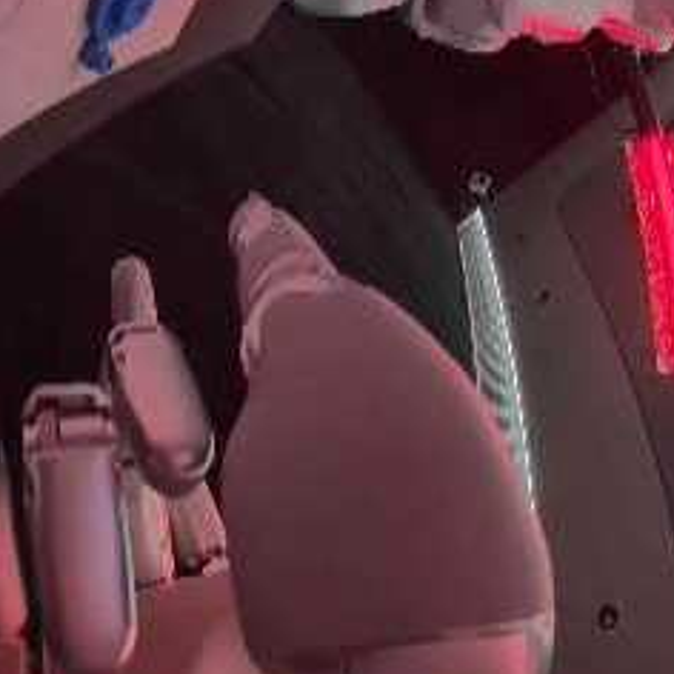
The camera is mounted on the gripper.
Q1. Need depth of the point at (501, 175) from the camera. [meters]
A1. 2.471

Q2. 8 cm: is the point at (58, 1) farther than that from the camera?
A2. yes

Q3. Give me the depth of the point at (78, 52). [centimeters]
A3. 19.9

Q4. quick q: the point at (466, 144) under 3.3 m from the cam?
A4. yes

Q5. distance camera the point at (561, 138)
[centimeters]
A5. 233.6

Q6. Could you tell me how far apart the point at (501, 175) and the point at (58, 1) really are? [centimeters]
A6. 274.6

